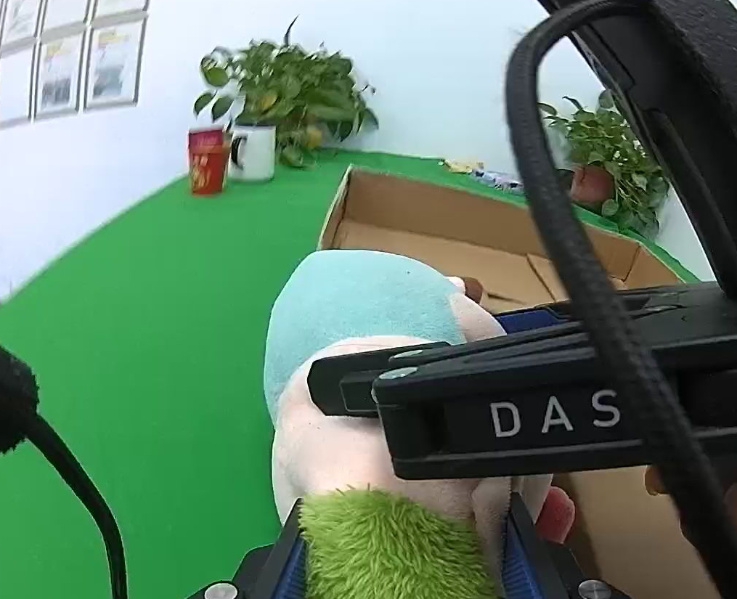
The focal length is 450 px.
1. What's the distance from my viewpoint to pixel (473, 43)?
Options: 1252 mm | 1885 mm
1252 mm
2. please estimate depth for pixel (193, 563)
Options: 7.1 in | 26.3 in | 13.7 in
7.1 in
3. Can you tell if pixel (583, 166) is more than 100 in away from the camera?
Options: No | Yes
No
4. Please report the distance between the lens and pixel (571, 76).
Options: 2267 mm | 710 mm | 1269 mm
1269 mm
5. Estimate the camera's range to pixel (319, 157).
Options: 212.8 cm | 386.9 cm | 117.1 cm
117.1 cm
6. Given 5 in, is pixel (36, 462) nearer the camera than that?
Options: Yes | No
No
